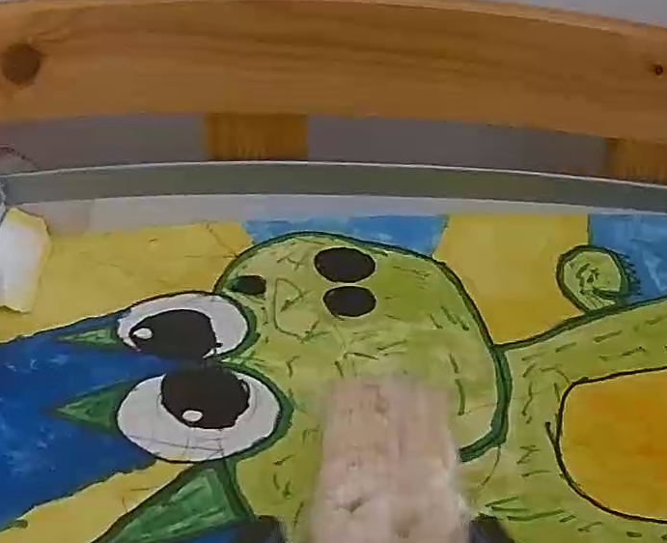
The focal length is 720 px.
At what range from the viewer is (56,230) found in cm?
31.1

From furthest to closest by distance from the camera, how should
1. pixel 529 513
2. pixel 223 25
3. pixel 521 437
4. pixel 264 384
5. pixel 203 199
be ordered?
pixel 203 199 → pixel 223 25 → pixel 264 384 → pixel 521 437 → pixel 529 513

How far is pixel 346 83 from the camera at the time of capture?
11.98 inches

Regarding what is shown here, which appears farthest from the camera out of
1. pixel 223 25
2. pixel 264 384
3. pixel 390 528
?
pixel 223 25

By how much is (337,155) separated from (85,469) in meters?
0.177

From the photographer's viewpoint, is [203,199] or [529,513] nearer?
[529,513]

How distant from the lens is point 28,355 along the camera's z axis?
256mm

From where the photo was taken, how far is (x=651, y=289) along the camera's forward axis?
29.6 centimetres

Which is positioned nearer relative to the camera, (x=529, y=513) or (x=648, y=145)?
(x=529, y=513)

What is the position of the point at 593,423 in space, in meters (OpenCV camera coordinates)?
(0.090, 0.052, 0.232)

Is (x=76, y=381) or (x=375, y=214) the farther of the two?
(x=375, y=214)

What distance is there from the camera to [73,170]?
0.310 meters

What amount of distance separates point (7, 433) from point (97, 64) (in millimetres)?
163

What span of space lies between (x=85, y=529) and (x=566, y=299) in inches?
8.13

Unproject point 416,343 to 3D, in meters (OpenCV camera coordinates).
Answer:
(0.031, 0.027, 0.265)

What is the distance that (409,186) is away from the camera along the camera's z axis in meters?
0.321

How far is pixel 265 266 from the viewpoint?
0.300 meters

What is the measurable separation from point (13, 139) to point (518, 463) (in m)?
0.256

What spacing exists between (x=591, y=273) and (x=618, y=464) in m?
0.107

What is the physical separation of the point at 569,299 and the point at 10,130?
259 millimetres

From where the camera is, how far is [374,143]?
1.043 ft

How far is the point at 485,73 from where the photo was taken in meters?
0.302

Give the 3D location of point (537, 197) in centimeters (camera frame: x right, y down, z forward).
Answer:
(9.4, -3.5, 32.1)
